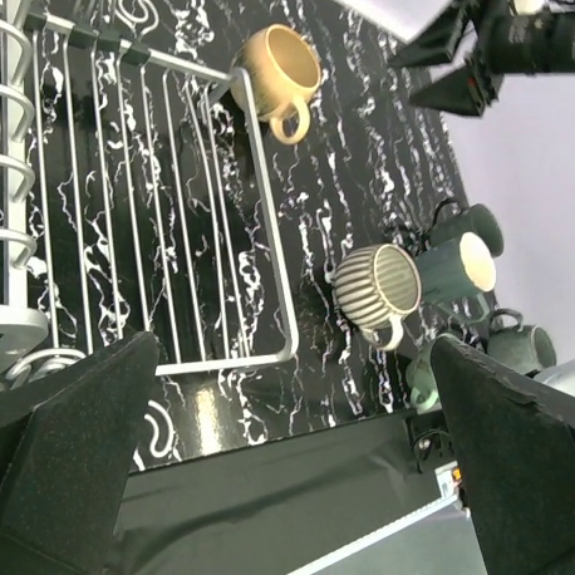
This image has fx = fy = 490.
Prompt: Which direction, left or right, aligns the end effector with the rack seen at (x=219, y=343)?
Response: left

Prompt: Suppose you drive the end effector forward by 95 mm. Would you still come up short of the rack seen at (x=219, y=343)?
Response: Yep

